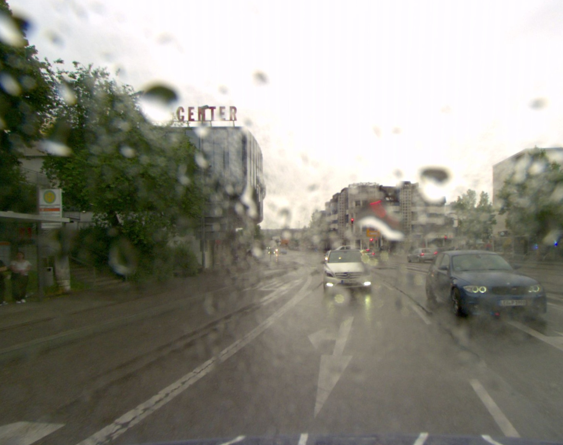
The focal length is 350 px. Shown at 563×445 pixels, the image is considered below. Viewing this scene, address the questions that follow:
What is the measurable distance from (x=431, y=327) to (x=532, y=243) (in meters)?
45.6

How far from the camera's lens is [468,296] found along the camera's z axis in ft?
24.0

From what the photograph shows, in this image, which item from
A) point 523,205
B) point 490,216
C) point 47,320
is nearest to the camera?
point 47,320

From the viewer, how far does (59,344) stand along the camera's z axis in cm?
640

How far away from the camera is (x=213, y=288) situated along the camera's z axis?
15128 millimetres

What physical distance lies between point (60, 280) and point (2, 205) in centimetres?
917

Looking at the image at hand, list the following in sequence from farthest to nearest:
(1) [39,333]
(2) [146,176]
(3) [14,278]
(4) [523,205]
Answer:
(4) [523,205] > (2) [146,176] > (3) [14,278] > (1) [39,333]

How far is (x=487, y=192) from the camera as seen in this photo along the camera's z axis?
47208mm

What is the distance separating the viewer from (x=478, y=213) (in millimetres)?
45992

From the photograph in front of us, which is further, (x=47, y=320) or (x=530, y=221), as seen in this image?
(x=530, y=221)

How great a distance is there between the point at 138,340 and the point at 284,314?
3.60 metres

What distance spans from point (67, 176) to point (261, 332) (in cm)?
1421

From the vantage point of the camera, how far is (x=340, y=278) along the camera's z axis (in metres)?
12.8

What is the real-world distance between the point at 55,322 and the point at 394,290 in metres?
10.7

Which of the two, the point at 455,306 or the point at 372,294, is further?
the point at 372,294

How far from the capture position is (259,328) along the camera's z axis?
755cm

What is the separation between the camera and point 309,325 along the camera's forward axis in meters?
7.64

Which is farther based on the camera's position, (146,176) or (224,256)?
(224,256)

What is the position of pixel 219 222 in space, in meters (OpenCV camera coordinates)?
(-4.61, 0.15, 27.60)

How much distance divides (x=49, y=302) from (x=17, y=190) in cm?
1079

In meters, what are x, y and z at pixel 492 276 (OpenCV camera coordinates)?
(4.93, 1.27, 7.79)

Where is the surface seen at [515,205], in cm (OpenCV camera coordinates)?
(2279, -157, 3317)

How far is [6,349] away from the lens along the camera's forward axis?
6168mm
